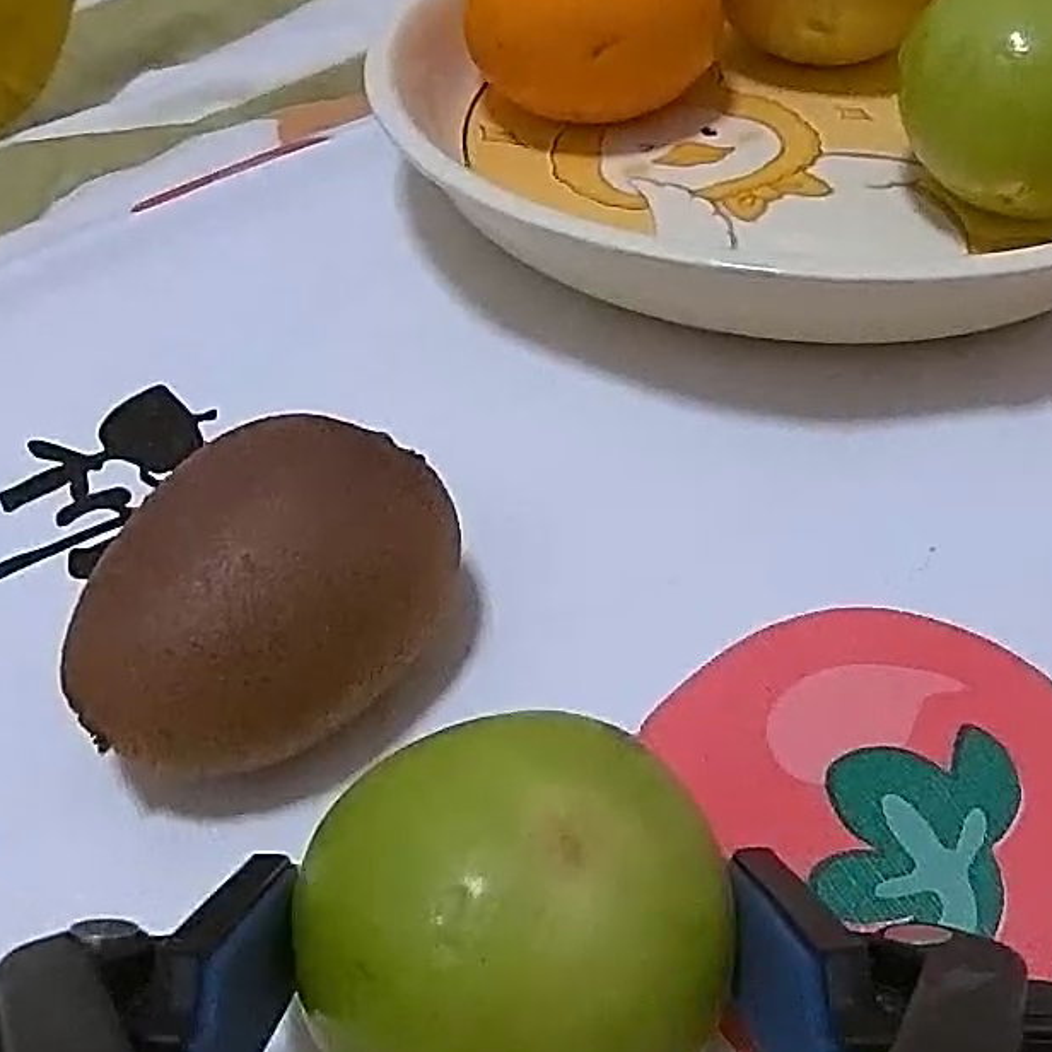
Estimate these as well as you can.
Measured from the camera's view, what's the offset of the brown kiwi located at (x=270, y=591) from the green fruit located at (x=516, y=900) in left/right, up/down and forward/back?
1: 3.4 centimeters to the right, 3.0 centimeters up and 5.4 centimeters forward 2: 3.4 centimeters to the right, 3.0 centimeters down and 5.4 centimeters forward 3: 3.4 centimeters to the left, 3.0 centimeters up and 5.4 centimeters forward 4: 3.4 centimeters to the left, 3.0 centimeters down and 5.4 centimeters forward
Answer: 3: 3.4 centimeters to the left, 3.0 centimeters up and 5.4 centimeters forward
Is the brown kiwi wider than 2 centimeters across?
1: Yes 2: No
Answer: 1: Yes
